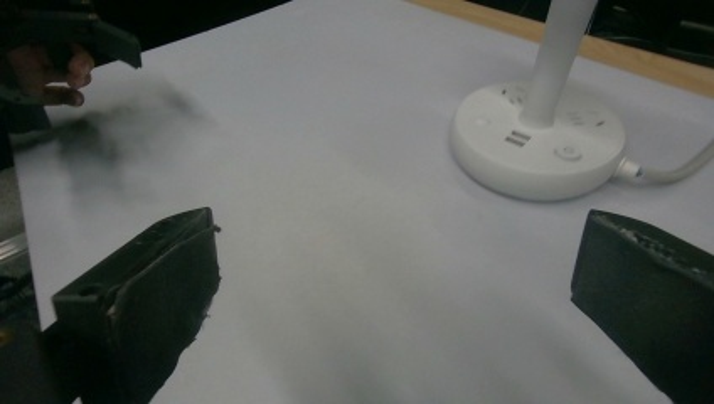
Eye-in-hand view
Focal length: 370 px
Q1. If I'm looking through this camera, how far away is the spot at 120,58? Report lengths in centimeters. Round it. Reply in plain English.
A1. Somewhere near 30 centimeters.

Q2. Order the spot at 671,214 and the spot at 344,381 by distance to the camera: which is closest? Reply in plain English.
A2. Should be the spot at 344,381.

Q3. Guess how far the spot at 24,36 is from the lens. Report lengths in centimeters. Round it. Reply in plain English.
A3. Close to 27 centimeters.

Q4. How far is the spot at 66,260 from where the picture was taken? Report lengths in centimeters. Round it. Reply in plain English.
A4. It's roughly 25 centimeters from the lens.

